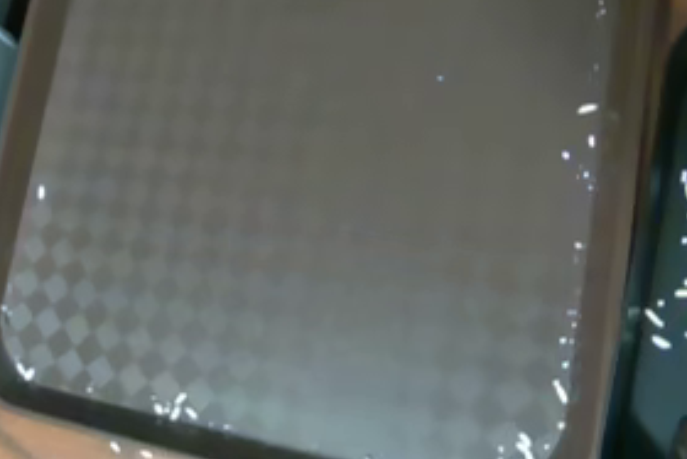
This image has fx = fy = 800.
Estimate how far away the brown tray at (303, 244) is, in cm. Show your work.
Real size: about 30.3 cm
Edge pixels: (22, 45), (636, 153)
Apparent size = sqrt((636 - 22)^2 + (153 - 45)^2) = 623 px
Distance from the camera = focal length * real size / apparent size = 800 * 30.3 / 623 = 38.9 cm
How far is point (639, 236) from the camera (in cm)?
30.5
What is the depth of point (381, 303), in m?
0.337
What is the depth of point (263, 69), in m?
0.379
